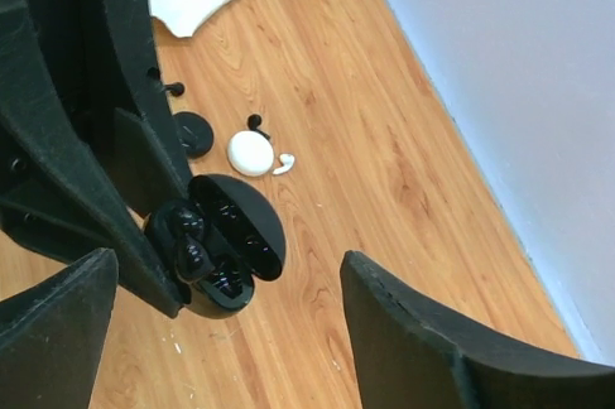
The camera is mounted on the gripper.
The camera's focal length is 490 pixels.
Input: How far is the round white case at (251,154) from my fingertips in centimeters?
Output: approximately 35 centimetres
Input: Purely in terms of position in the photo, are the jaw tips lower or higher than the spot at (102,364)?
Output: higher
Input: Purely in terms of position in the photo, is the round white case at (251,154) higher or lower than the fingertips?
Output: higher
